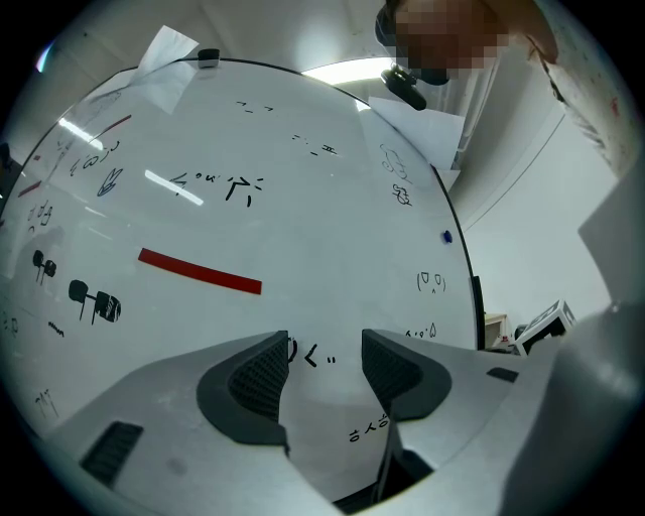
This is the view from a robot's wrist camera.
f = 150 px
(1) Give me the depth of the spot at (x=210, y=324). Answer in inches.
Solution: 3.5 inches from the camera.
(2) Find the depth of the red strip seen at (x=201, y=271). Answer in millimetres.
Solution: The depth is 95 millimetres.
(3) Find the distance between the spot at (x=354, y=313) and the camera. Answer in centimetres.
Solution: The spot at (x=354, y=313) sits about 14.0 centimetres away.
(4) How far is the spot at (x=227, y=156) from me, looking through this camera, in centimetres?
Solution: Roughly 12.8 centimetres.
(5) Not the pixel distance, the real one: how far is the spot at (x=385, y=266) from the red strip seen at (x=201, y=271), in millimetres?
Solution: It's about 183 millimetres.
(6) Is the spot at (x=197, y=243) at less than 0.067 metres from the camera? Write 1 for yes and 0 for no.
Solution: 0
